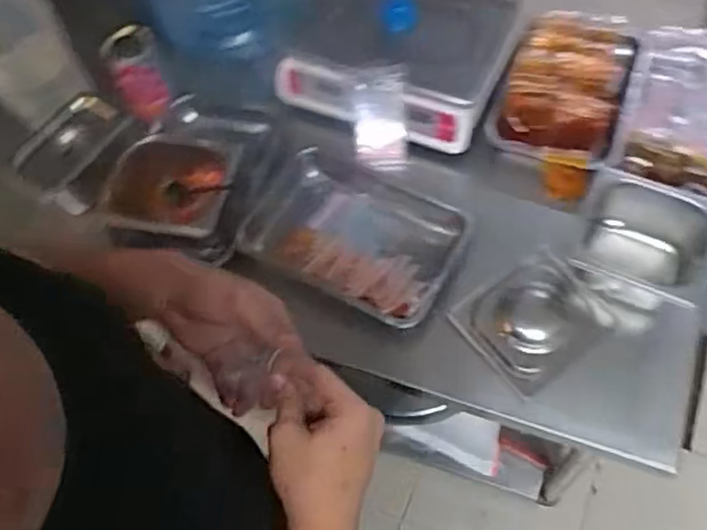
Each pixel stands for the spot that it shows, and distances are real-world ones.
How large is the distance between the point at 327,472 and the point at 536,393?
433 mm

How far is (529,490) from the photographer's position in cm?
149.2

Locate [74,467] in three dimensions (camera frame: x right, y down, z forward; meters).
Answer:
(-0.254, 0.185, 0.635)

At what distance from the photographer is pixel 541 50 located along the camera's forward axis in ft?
3.537

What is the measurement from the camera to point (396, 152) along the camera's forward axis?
1063mm

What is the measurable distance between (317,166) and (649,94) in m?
0.525

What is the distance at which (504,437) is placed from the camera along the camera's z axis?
1526 mm

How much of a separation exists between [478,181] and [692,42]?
16.32 inches

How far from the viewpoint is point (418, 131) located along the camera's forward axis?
1.024m

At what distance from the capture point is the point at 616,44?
107.1 centimetres

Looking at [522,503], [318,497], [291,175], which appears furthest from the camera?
[522,503]

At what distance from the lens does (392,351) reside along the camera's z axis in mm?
913

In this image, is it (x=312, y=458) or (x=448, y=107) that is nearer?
(x=312, y=458)

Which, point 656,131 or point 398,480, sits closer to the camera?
point 656,131

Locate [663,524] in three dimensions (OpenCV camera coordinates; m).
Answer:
(0.702, 0.587, 1.483)

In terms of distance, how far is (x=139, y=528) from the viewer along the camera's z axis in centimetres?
62.3

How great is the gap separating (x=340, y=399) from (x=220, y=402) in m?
0.117

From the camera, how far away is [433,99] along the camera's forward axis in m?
0.988

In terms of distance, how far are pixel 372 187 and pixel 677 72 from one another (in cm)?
51.1

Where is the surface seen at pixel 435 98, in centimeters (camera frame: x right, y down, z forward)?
(12.1, -24.6, 98.6)

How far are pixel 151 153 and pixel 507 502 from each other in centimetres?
117.3

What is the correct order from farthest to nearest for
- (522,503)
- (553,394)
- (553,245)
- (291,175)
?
(522,503) → (291,175) → (553,245) → (553,394)

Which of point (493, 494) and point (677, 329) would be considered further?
point (493, 494)
